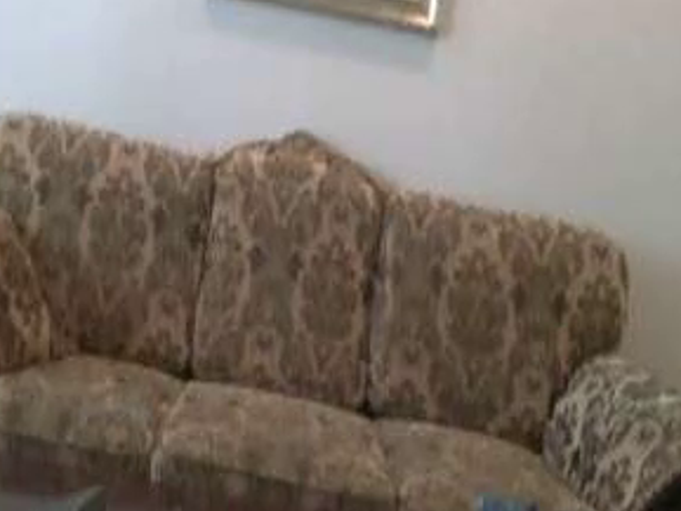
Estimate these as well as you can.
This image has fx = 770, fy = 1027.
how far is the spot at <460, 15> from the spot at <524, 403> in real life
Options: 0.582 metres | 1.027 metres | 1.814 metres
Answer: 1.027 metres
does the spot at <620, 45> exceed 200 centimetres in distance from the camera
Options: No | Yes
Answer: Yes
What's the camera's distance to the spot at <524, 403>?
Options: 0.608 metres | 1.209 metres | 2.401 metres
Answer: 2.401 metres
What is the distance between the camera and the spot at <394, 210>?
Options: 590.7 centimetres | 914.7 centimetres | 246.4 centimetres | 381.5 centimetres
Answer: 246.4 centimetres
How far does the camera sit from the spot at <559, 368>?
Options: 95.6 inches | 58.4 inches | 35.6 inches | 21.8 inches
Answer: 95.6 inches
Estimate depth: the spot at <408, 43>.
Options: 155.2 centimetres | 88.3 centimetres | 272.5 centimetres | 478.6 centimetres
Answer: 272.5 centimetres
